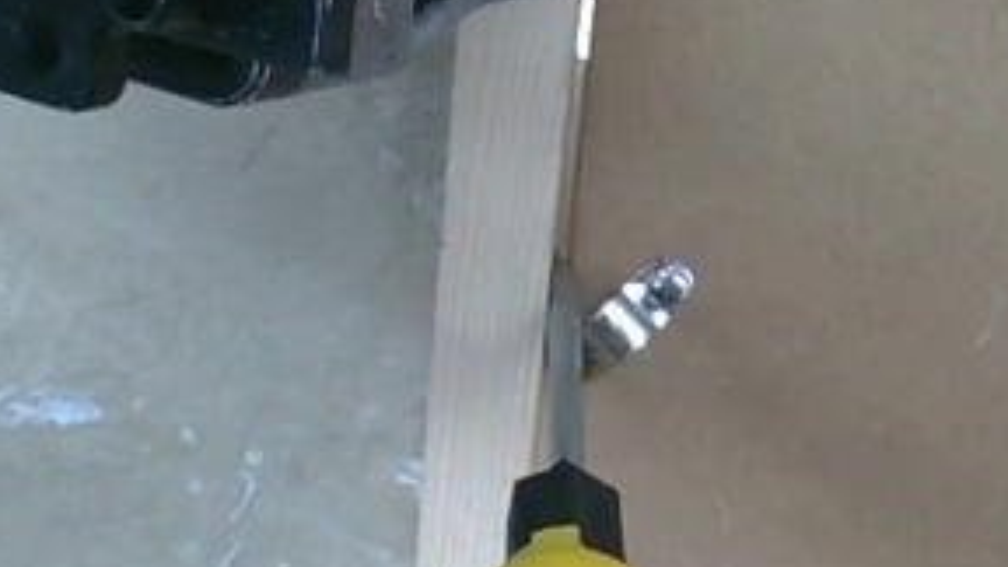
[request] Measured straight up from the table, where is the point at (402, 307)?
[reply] It's 0.0 inches up.
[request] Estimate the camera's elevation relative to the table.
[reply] It's 8.5 inches up.
